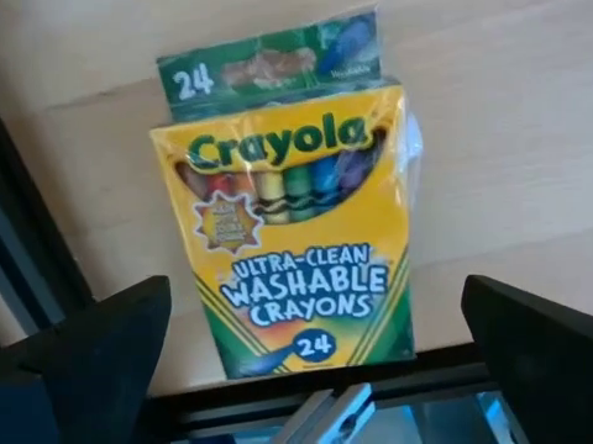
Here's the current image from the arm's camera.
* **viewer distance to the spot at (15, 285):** 14.1 centimetres.
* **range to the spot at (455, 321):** 18.4 centimetres.
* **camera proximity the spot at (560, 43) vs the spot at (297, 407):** The spot at (560, 43).
